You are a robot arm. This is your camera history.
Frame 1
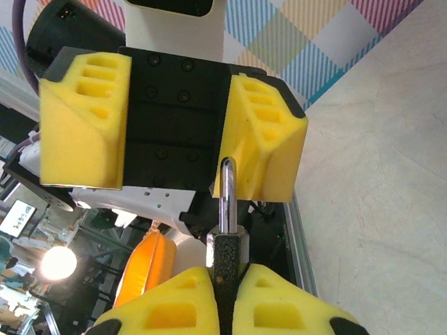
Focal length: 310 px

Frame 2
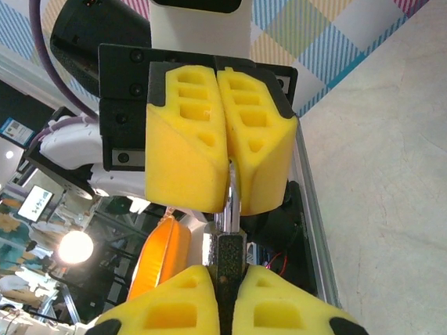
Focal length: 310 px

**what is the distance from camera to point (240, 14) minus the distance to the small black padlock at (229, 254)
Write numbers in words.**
Fifty-eight millimetres

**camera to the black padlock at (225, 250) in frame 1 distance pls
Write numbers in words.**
Eighty millimetres

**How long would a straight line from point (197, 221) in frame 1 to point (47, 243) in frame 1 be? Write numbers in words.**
Three thousand three hundred thirty-five millimetres

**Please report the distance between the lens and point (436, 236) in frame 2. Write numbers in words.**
Two hundred ninety millimetres

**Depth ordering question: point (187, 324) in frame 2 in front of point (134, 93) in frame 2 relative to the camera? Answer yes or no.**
Yes

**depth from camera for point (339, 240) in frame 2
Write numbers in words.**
Three hundred eighty-two millimetres

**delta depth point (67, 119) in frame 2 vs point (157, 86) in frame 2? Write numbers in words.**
Two hundred ninety-nine millimetres

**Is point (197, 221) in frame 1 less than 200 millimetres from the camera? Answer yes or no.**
No

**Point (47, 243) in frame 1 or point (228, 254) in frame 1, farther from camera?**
Point (47, 243) in frame 1

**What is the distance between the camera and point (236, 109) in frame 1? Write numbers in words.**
One hundred twenty millimetres

